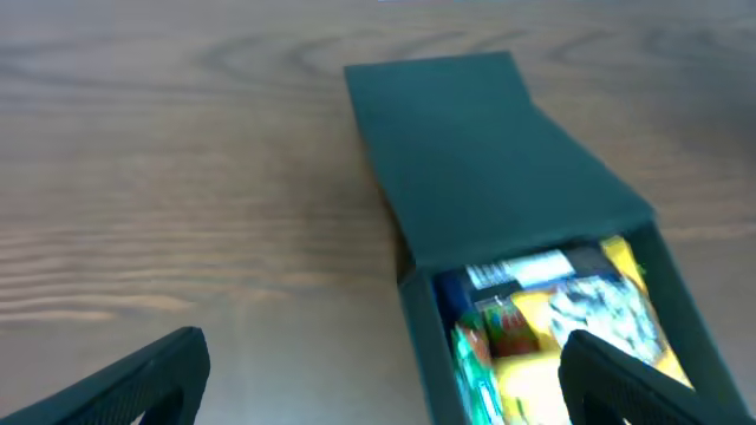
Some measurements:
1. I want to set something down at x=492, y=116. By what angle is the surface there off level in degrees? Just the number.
10
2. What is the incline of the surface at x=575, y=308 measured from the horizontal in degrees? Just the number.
11
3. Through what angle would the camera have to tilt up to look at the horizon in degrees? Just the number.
67
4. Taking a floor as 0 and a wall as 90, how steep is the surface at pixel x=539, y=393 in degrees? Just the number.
15
